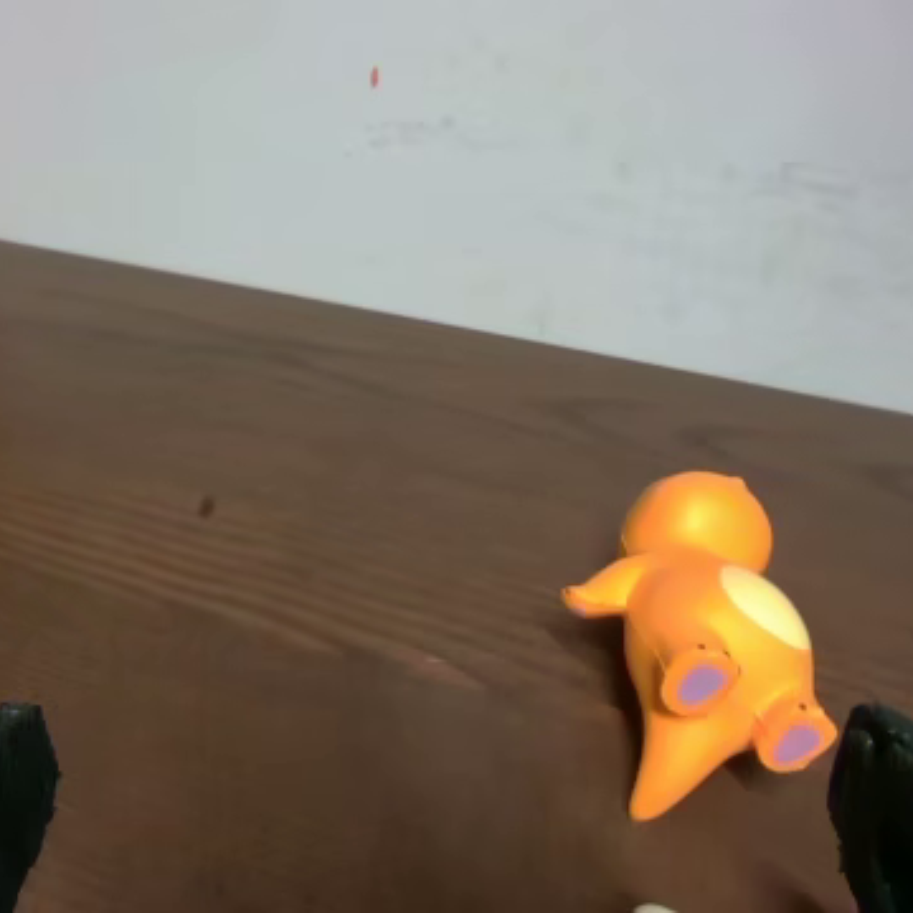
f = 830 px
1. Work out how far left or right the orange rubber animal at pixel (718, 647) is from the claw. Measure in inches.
3.7 right
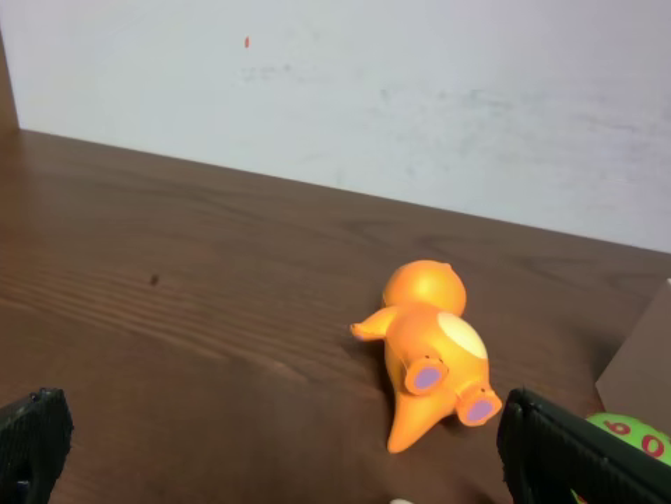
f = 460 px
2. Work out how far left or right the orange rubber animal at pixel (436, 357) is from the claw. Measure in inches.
3.7 right
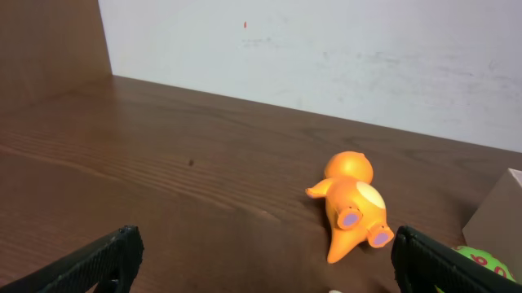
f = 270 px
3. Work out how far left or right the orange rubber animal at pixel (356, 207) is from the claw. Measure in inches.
3.7 right
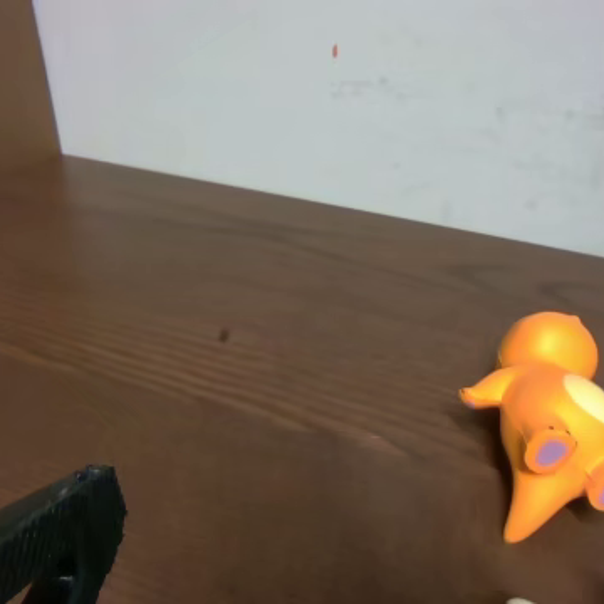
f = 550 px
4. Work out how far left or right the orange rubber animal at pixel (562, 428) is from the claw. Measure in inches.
3.7 right
